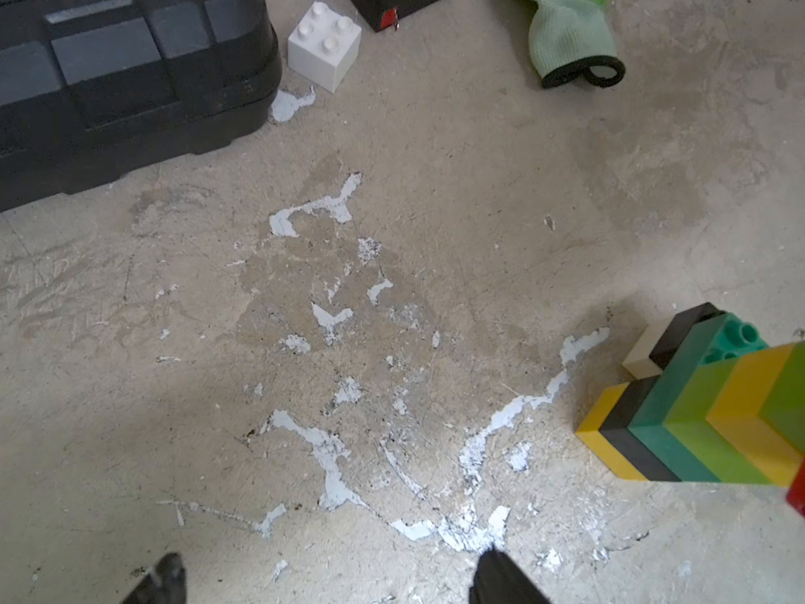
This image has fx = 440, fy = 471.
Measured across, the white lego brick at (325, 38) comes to 3.5 centimeters.
